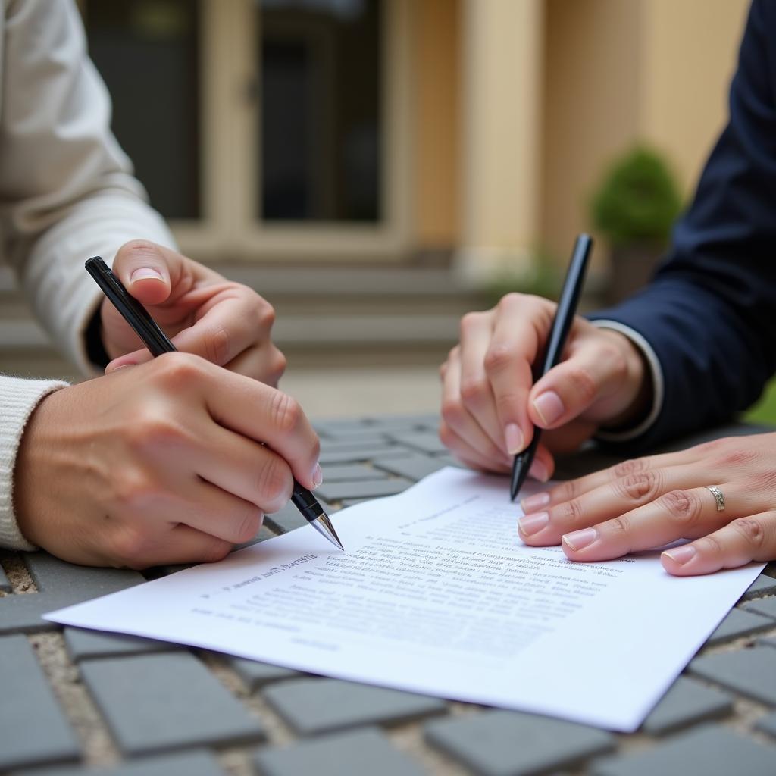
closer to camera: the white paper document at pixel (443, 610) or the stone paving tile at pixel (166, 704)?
The stone paving tile

